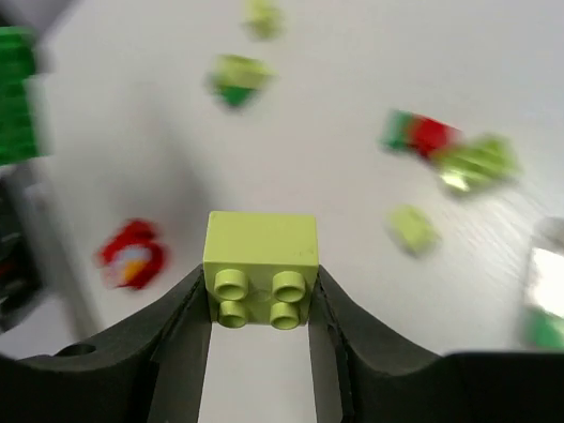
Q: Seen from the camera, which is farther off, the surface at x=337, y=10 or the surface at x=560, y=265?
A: surface at x=337, y=10
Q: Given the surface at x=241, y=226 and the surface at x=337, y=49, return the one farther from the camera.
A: surface at x=337, y=49
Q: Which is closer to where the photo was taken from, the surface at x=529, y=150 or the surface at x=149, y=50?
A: surface at x=529, y=150
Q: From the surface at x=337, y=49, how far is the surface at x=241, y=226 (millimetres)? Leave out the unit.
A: 339
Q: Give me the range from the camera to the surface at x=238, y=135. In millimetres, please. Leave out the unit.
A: 441
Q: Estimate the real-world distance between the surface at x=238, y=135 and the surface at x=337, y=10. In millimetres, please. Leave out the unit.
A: 159
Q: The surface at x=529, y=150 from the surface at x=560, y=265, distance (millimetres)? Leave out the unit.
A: 88
